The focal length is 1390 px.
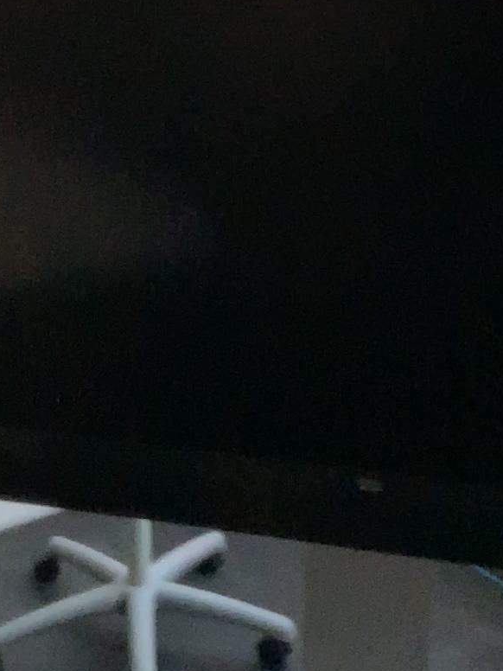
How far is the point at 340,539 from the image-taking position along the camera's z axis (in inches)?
79.0

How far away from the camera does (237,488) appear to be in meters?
2.00

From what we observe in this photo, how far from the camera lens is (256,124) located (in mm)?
1815

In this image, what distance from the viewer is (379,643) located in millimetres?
2083

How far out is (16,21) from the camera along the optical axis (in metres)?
1.83

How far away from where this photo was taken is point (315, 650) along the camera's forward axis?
2124 mm
